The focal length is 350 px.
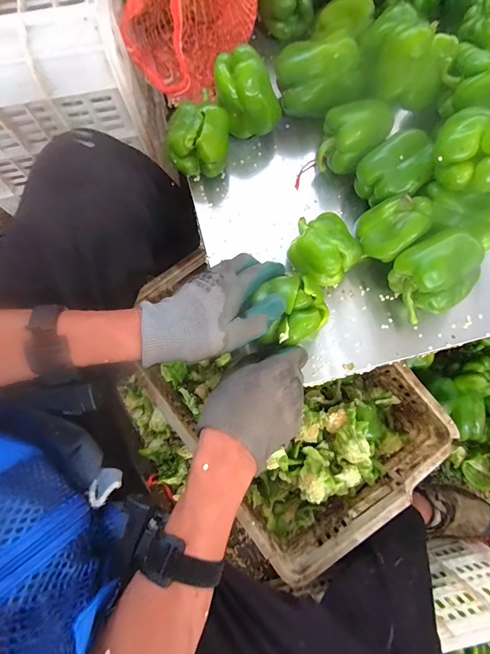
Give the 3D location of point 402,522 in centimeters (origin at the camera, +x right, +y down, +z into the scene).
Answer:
(29.3, 36.3, 65.2)

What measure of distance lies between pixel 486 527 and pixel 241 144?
2.765ft

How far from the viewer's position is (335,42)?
44.9cm

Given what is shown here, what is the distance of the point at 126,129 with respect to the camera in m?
0.523

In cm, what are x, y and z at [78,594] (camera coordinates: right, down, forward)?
(-12.8, 20.6, 26.9)

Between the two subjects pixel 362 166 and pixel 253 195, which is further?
pixel 253 195

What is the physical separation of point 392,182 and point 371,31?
0.219 metres

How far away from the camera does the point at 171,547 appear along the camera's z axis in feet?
0.989

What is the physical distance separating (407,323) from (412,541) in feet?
1.359

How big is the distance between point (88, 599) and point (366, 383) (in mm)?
561

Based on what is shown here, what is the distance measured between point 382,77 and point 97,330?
0.455m

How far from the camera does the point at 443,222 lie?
0.436m

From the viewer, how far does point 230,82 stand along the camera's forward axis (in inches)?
17.39

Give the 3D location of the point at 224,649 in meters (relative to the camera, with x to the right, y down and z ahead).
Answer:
(-0.023, 0.355, 0.383)

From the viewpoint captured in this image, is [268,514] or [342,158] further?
[268,514]

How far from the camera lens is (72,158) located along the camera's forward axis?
36.1 cm

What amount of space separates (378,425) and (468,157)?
41.2cm

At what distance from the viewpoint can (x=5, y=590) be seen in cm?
24.1

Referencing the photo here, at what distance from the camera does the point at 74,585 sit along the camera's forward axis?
0.271 meters

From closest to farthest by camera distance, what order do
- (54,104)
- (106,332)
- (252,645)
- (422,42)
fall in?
1. (106,332)
2. (252,645)
3. (422,42)
4. (54,104)

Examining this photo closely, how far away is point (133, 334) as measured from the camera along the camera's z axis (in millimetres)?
342

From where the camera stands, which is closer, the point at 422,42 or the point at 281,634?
the point at 281,634

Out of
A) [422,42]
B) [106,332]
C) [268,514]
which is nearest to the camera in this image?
[106,332]
